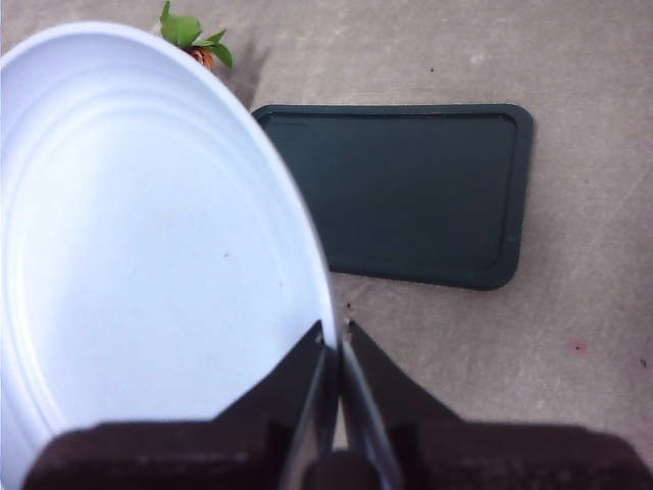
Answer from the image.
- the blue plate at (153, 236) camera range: 168 mm
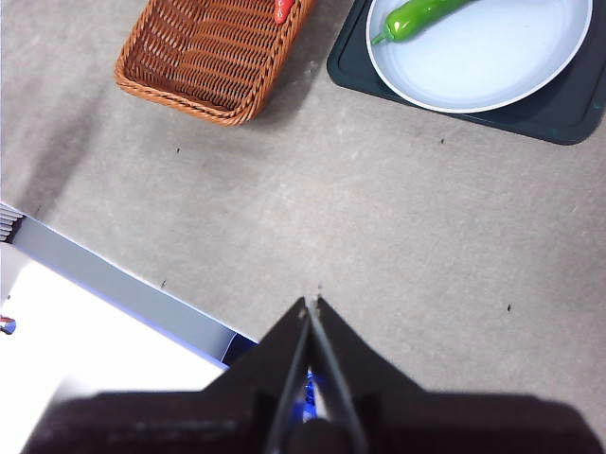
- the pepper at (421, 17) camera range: 420 mm
